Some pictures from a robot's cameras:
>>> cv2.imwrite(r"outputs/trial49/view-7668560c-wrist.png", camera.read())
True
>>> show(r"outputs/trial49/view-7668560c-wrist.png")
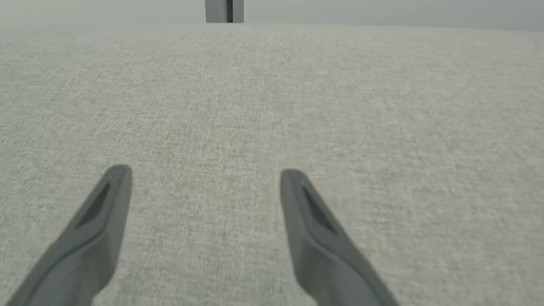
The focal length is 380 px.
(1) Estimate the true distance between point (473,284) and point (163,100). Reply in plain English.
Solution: About 6.6 inches apart.
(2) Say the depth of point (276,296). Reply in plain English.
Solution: 4.9 inches.
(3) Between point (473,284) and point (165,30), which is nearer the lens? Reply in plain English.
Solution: That's point (473,284).
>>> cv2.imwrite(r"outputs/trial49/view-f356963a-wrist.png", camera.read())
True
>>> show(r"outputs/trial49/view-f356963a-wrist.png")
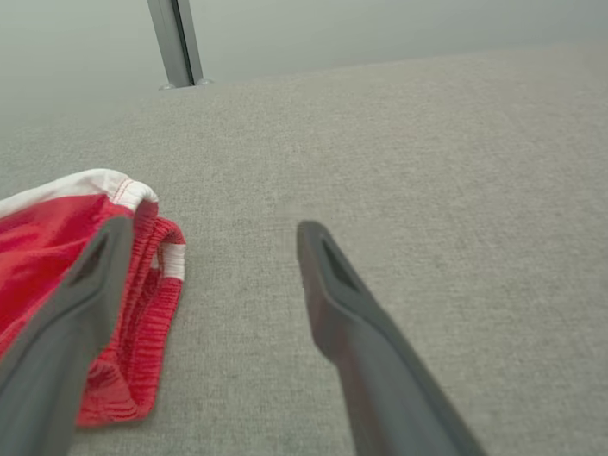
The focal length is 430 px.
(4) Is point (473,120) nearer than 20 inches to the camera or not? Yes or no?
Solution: Yes
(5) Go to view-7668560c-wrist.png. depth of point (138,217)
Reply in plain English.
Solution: Close to 5.7 inches.
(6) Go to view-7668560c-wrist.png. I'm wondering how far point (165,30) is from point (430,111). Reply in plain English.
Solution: Around 8.5 inches, point to point.
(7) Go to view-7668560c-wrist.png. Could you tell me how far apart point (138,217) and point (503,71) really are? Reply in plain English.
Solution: It comes to 9.3 inches.
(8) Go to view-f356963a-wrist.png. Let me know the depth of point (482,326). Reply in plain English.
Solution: Close to 8.2 inches.
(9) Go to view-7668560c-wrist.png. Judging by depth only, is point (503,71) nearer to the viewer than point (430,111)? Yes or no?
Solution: No
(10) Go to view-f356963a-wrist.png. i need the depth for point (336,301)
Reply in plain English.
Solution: Looks like 3.4 inches.
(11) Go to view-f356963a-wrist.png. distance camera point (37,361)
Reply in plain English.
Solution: 2.4 inches, roughly.
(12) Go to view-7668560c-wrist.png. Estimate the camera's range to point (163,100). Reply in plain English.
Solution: 8.4 inches from the camera.
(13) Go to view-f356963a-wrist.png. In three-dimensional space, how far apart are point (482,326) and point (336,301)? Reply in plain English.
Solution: Around 5.7 inches, point to point.
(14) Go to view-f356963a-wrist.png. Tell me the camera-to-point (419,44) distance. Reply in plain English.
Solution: Approximately 27.1 inches.
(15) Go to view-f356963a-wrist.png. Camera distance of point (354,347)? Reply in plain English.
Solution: Around 3.1 inches.
